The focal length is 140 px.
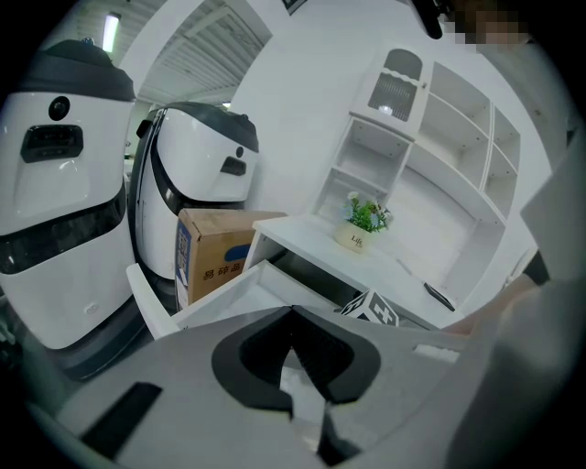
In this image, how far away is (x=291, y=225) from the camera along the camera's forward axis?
15.86 inches

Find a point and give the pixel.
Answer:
(294, 313)

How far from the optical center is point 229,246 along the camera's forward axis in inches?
16.32

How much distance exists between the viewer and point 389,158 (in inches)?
24.65

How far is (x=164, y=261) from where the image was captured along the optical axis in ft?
1.723

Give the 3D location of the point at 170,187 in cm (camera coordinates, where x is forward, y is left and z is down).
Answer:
(42.6, 48.0, -19.1)

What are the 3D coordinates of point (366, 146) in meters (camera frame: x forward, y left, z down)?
(0.641, -0.415, -0.502)

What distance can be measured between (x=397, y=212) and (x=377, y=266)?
48.6 cm

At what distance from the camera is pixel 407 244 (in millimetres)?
687

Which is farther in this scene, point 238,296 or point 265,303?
point 265,303

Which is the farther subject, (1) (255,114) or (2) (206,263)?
(1) (255,114)

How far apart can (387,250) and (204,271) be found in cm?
91.9

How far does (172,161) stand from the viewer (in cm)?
39.9

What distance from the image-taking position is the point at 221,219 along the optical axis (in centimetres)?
42.6

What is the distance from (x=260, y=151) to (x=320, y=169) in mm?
481

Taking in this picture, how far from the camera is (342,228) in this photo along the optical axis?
439 millimetres

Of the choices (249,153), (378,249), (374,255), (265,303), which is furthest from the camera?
(378,249)

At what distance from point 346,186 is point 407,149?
387 mm
